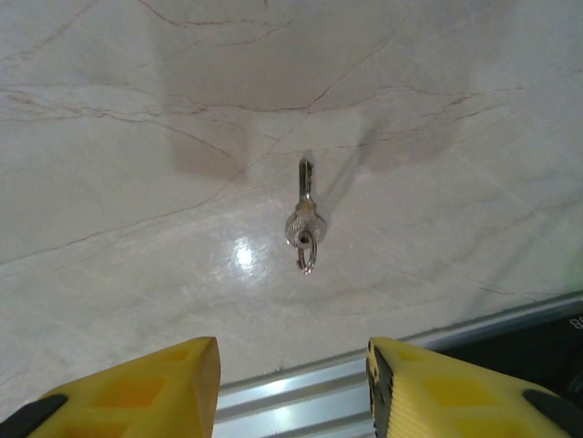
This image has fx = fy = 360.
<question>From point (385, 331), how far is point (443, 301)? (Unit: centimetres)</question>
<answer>Approx. 2.8 centimeters</answer>
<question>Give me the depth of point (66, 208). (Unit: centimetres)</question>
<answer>Approx. 12.8 centimeters</answer>
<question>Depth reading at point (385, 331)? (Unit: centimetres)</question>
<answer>Approx. 16.2 centimeters</answer>
